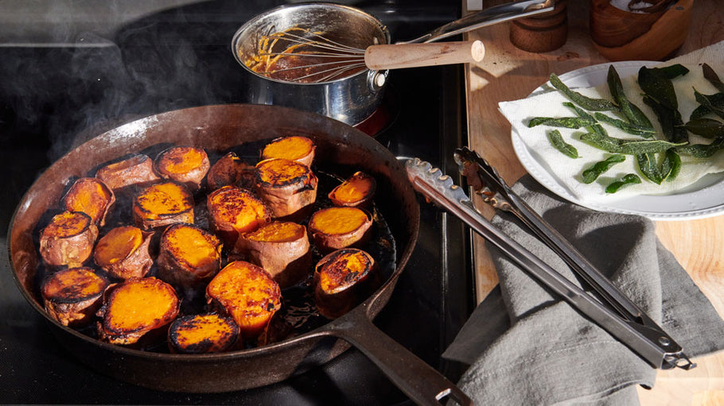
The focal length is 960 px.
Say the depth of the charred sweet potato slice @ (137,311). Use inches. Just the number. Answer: 28
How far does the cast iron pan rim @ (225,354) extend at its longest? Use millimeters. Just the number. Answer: 278
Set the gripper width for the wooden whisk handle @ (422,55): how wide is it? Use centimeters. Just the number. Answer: 2
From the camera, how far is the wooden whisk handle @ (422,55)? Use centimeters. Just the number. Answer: 86
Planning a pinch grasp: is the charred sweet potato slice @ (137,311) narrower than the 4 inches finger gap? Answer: yep
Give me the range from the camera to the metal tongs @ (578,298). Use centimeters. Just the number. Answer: 69
